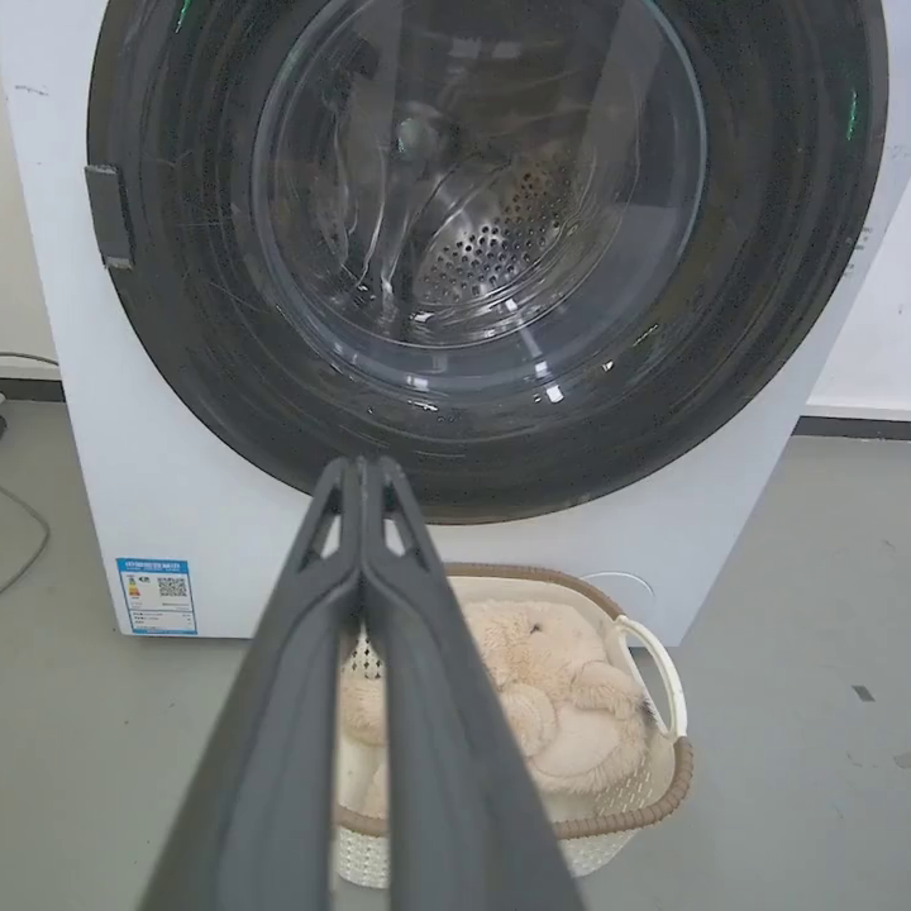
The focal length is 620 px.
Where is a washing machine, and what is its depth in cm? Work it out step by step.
Pixel: (462, 235)
Edges: (51, 322), (842, 322)
Span in the image = 842 - 51 = 791 px
Real span: about 60.3 cm
Depth = focal length * real span / span in the image = 620 * 60.3 / 791 = 47.3 cm
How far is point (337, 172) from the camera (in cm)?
44.6
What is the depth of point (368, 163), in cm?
44.8
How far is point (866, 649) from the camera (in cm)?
73.2
